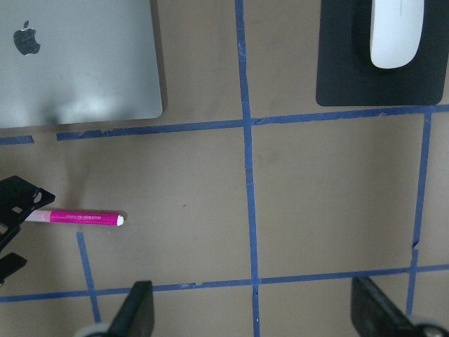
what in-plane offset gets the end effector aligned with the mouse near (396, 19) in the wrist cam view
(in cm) Correction is 18 centimetres right and 20 centimetres up.
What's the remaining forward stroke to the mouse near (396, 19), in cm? Looks like 24 centimetres.
